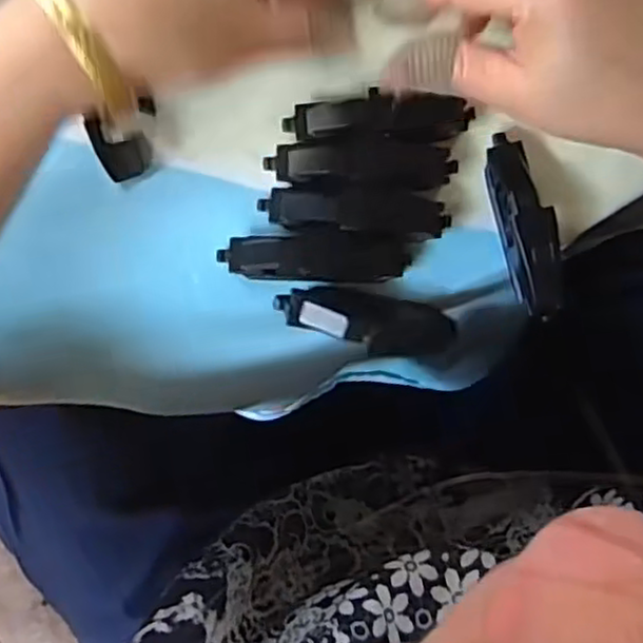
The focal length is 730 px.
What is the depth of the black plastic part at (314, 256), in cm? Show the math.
Edges: (217, 252), (412, 259)
True size ~ 8.5 cm
Apparent size = sqrt((412 - 217)**2 + (259 - 252)**2) = 195 px
Distance = focal length * true size / apparent size = 730 * 8.5 / 195 = 31.8 cm
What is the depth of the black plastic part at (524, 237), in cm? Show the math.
Edges: (501, 132), (550, 318)
True size ~ 8.2 cm
Apparent size = sqrt((550 - 501)**2 + (318 - 132)**2) = 192 px
Distance = focal length * true size / apparent size = 730 * 8.2 / 192 = 31.2 cm
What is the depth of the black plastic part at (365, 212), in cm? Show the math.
Edges: (260, 202), (448, 217)
True size ~ 8.2 cm
Apparent size = sqrt((448 - 260)**2 + (217 - 202)**2) = 189 px
Distance = focal length * true size / apparent size = 730 * 8.2 / 189 = 31.7 cm
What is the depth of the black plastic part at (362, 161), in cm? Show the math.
Edges: (268, 160), (456, 167)
True size ~ 8.2 cm
Apparent size = sqrt((456 - 268)**2 + (167 - 160)**2) = 188 px
Distance = focal length * true size / apparent size = 730 * 8.2 / 188 = 31.8 cm
